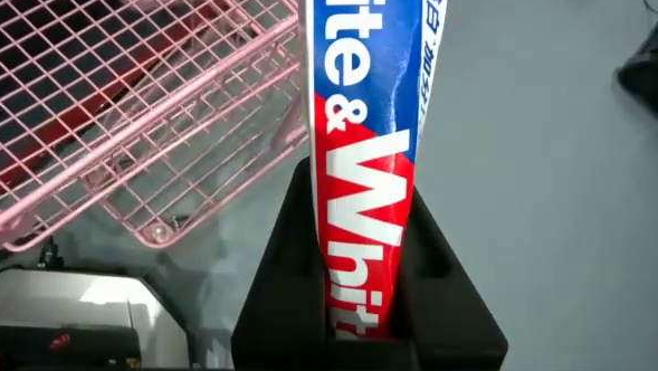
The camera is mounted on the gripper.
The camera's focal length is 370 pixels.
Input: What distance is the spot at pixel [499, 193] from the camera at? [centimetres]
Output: About 113.2 cm.
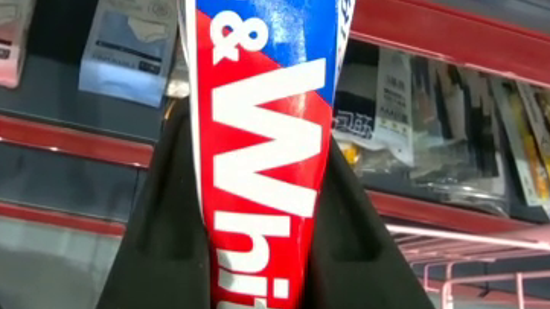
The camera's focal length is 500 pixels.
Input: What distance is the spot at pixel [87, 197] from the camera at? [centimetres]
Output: About 100.5 cm.
